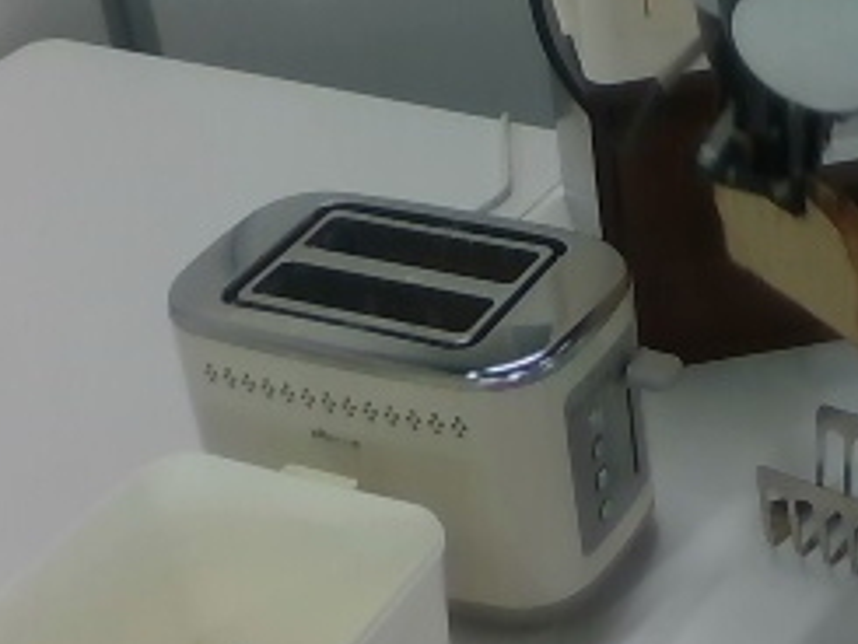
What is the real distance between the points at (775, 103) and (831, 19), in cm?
25.0
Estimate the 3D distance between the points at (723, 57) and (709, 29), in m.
0.016
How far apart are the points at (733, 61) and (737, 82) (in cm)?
1.5
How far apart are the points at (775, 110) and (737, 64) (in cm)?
4.8
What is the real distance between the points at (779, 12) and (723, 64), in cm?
21.4
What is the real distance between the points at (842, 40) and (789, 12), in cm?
2.2
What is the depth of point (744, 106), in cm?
101.9
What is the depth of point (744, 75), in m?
1.002
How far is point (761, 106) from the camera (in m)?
1.026
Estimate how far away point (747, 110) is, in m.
1.020
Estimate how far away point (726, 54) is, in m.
0.996
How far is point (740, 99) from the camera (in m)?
1.017
